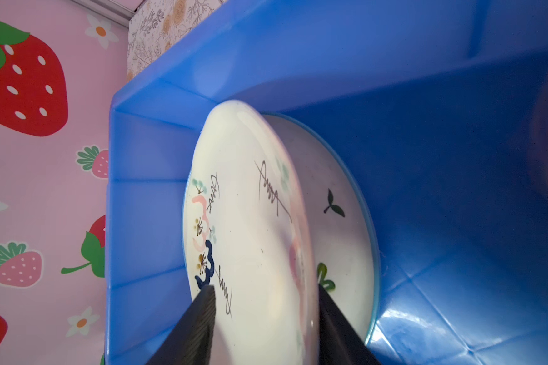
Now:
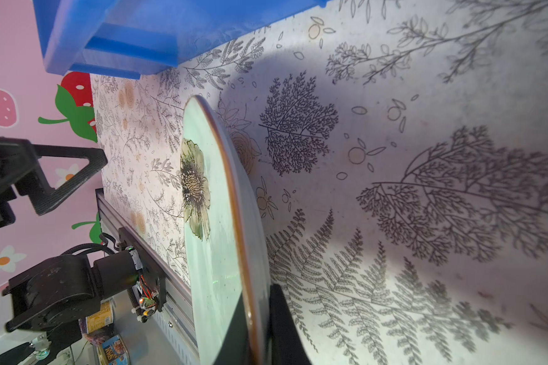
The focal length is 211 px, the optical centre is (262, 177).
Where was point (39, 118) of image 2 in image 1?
[63, 269]
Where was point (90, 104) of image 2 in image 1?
hidden
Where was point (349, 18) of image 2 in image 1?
out of view
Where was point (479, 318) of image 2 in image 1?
out of view
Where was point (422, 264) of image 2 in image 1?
out of view
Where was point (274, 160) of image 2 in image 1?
out of view
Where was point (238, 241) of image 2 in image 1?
moved
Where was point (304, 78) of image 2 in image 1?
out of view
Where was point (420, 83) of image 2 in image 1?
out of view
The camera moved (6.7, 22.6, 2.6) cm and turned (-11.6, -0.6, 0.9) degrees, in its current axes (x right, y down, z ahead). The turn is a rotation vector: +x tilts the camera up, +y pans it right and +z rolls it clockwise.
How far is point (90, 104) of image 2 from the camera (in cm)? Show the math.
Same point in image 1: hidden, so can't triangulate
Depth by eye: about 53.9 cm
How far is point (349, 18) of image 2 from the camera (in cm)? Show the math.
Same point in image 1: out of view, so can't triangulate
Depth by eye: about 11.1 cm
